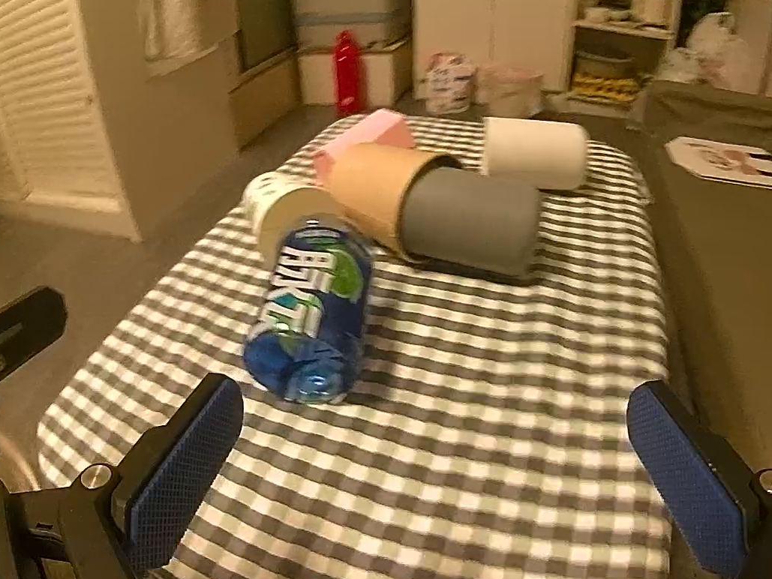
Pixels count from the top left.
Leaving out the nearer of the brown paper cup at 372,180 and the blue labelled bottle at 306,336 to the camera, is the brown paper cup the one left?
1) no
2) yes
2
Suppose I rotate this shot 90° counterclockwise to make it portrait. Will the white cylinder at 522,149 sit lower or higher in the frame than the blue labelled bottle at 306,336?
1) lower
2) higher
2
For an observer way out past the brown paper cup and the blue labelled bottle at 306,336, facing the camera, which would be the background object, the brown paper cup or the blue labelled bottle at 306,336?
1) the blue labelled bottle
2) the brown paper cup
1
If the white cylinder at 522,149 were turned to face toward the brown paper cup, which way would it face in the image, right or left?
1) left
2) right
1
